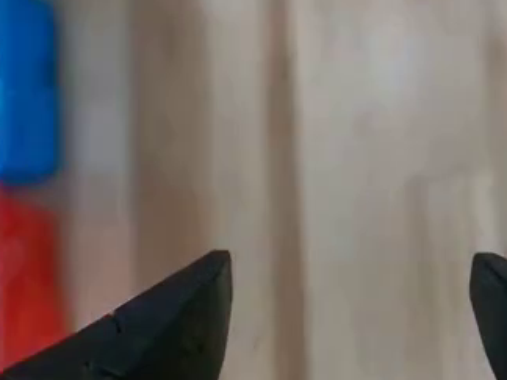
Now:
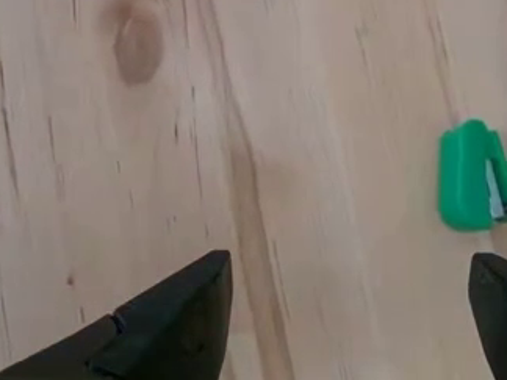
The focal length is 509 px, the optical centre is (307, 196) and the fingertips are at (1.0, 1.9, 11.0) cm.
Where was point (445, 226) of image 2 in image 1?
out of view
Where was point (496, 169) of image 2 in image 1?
out of view
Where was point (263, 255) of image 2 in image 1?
out of view
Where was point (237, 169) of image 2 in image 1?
[492, 60]
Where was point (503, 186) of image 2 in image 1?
out of view
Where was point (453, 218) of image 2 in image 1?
out of view
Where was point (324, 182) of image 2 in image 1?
out of view
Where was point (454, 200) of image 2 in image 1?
out of view
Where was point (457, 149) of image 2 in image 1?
out of view
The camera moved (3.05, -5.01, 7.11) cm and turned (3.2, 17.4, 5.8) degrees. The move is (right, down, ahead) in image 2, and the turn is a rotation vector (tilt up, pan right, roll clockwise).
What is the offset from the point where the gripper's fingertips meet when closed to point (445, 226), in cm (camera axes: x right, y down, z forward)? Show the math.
Same point in image 1: out of view, so can't triangulate
Depth ~ 19.5 cm
Right of the camera = (x - centre x) * depth / focal length = (445 - 307) * 19.5 / 509 = 5.3 cm
Down from the camera = (y - centre y) * depth / focal length = (226 - 196) * 19.5 / 509 = 1.1 cm
Offset = (right, down, depth) - fingertips = (5.3, 1.1, 19.5) - (1.0, 1.9, 11.0) = (4.3, -0.8, 8.5) cm
If I closed now, would that point be between the fingertips? no
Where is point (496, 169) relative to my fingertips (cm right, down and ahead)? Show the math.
Same point in image 1: out of view, so can't triangulate
Depth ~ 18.3 cm
Right of the camera = (x - centre x) * depth / focal length = (496 - 307) * 18.3 / 509 = 6.8 cm
Down from the camera = (y - centre y) * depth / focal length = (169 - 196) * 18.3 / 509 = -1.0 cm
Offset = (right, down, depth) - fingertips = (6.8, -1.0, 18.3) - (1.0, 1.9, 11.0) = (5.8, -2.9, 7.3) cm
If I closed now, would that point be between the fingertips? no
